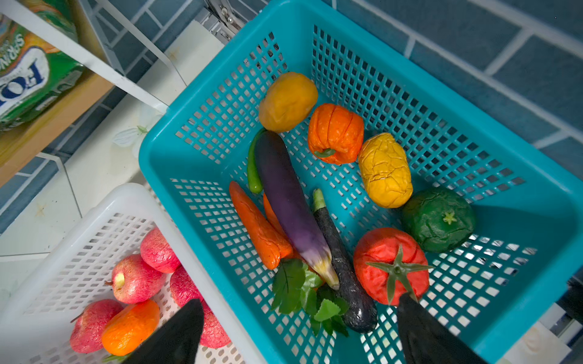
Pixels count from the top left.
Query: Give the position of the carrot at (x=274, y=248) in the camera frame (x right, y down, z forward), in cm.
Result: [-2.4, 6.1, 22.7]
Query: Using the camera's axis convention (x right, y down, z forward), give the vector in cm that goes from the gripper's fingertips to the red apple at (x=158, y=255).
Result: [-16.9, 2.6, 15.9]
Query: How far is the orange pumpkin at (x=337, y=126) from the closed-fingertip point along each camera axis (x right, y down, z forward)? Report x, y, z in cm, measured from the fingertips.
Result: [4.8, -11.7, 13.9]
